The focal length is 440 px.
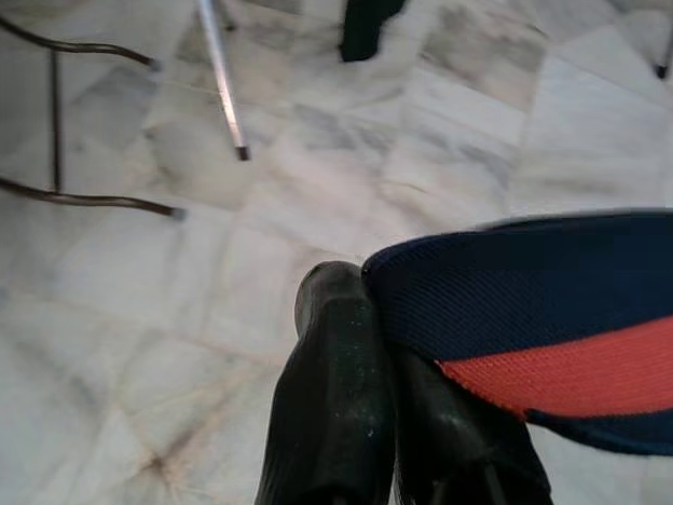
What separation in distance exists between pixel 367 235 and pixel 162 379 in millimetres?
496

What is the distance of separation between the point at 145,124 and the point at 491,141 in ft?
2.71

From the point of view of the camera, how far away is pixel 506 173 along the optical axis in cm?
98.3

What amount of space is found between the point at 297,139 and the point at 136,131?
1.270 feet

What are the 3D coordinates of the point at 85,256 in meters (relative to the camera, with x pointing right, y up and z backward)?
(-0.530, -0.008, -0.924)

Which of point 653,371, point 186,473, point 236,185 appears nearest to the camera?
point 653,371

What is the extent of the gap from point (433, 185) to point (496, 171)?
15.3 centimetres

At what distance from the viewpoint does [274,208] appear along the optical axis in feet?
3.13

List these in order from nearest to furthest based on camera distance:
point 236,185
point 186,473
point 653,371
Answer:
point 653,371 → point 186,473 → point 236,185

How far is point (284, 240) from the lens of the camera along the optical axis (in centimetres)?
92.7

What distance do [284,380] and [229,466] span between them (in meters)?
0.83

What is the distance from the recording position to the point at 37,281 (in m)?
0.91

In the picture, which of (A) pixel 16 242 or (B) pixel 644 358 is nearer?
(B) pixel 644 358

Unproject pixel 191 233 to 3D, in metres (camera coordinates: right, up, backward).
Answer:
(-0.310, 0.040, -0.936)

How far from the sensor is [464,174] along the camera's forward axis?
98.3 cm

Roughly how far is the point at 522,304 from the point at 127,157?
43.24 inches

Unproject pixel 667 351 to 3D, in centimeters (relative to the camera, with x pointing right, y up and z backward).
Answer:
(5.2, -1.6, -6.8)

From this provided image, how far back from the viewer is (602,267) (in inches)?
2.90

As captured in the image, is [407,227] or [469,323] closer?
[469,323]

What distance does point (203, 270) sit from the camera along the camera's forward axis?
0.91m

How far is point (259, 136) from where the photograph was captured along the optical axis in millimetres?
1033

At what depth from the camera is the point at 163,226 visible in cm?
94.3

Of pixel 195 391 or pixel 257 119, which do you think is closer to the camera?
pixel 195 391
